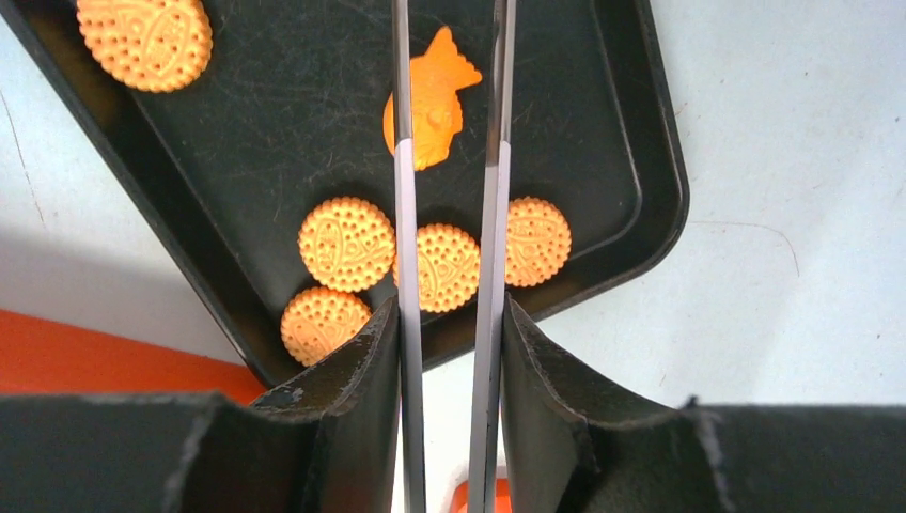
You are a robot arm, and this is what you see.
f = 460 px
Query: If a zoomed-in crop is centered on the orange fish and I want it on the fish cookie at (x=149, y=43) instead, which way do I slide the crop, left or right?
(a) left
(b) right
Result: (a)
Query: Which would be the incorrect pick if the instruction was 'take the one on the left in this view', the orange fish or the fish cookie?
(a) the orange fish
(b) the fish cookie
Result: (a)
